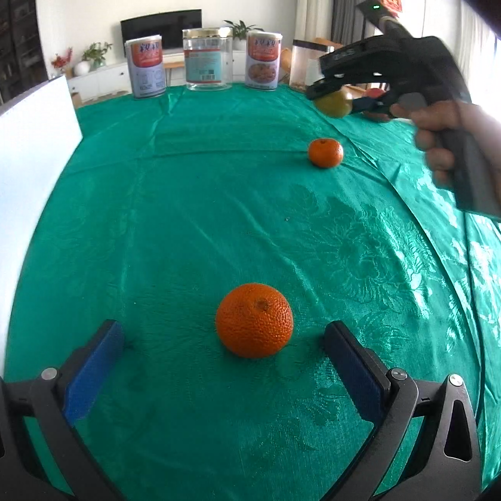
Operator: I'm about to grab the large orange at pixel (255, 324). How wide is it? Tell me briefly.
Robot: It's about 3.3cm across.
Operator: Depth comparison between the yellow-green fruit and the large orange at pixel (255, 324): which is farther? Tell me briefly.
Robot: The yellow-green fruit is the more distant one.
